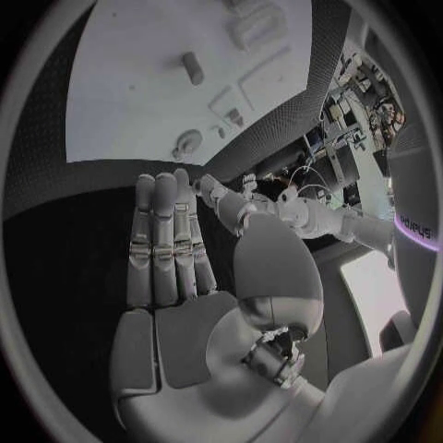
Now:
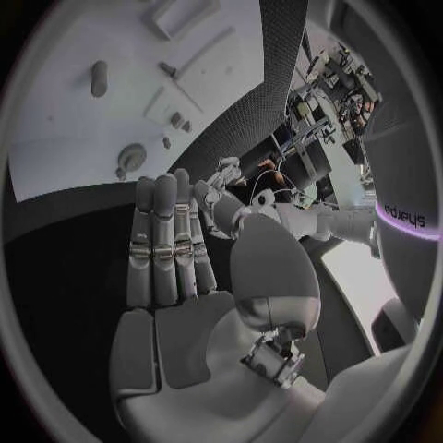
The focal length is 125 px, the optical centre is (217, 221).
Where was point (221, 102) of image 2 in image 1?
[269, 105]
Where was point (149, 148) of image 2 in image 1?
[206, 135]
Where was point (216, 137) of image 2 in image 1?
[258, 133]
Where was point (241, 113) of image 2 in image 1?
[282, 114]
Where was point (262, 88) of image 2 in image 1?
[303, 95]
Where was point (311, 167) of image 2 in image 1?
[340, 172]
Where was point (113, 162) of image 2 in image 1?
[171, 143]
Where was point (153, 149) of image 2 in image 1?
[209, 137]
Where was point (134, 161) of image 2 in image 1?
[192, 144]
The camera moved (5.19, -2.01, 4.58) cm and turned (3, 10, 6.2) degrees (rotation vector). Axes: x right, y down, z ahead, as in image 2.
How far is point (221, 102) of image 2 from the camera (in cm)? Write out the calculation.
In image 1: (269, 105)
Lens distortion: too large to triangulate
Depth by eye ≈ 24.0 cm
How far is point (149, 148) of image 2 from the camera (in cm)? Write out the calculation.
In image 1: (206, 135)
Lens distortion: too large to triangulate
Depth by eye ≈ 23.1 cm
